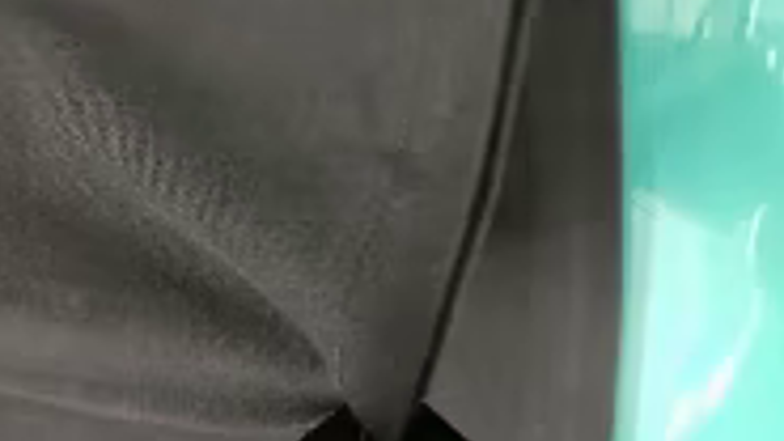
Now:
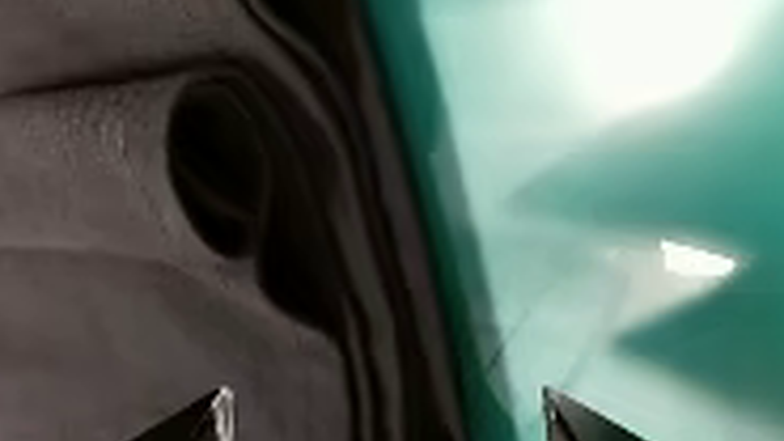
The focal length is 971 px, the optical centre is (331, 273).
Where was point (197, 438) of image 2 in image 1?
on the gripper
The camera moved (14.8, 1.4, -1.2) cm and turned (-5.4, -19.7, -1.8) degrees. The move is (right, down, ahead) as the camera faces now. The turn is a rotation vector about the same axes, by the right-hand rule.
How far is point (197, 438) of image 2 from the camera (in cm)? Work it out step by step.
In image 1: it moves with the camera, so can't triangulate
Depth by eye: about 14.5 cm
